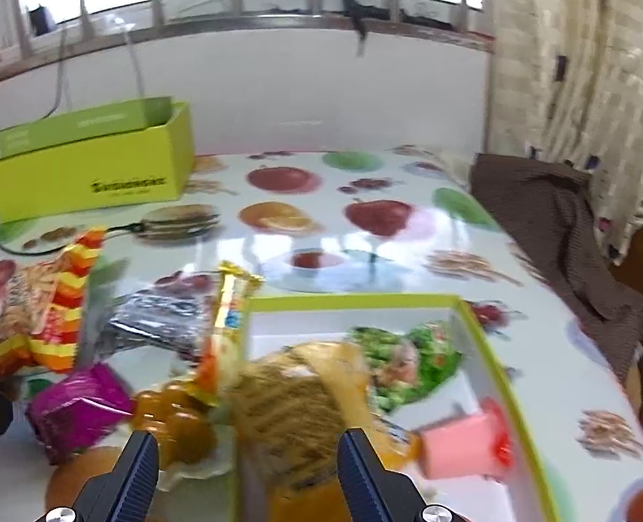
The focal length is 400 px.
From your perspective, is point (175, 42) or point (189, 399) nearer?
point (189, 399)

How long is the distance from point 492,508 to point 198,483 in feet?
0.517

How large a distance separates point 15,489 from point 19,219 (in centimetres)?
39.4

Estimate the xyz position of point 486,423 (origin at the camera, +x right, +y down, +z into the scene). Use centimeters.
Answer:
(8.4, 7.5, 17.5)

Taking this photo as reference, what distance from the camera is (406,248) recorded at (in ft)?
1.227

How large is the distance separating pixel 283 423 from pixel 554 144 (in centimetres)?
75.5

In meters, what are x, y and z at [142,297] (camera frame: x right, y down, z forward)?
(-0.124, 0.023, 0.260)

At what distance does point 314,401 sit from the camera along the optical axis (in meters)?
0.154

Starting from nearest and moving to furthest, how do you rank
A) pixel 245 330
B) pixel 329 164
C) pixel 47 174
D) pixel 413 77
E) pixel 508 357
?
pixel 245 330 < pixel 508 357 < pixel 47 174 < pixel 329 164 < pixel 413 77

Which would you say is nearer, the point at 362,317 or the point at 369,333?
the point at 369,333

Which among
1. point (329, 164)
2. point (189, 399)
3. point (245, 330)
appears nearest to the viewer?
point (189, 399)

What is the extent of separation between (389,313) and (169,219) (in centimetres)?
26.0

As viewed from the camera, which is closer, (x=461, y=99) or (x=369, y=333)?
(x=369, y=333)

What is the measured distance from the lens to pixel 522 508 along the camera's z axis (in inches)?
6.32

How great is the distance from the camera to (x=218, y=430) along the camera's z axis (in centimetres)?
19.0

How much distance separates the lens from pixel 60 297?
0.218 m

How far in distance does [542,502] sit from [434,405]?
9.0 cm

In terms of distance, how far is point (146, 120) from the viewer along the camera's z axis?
38.7 cm

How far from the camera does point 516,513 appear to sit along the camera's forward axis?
0.535 ft

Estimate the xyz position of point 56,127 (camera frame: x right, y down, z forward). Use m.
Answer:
(-0.284, -0.166, 0.364)

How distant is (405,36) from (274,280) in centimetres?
56.2

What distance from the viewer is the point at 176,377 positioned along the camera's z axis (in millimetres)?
230

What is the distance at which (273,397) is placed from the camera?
0.502ft
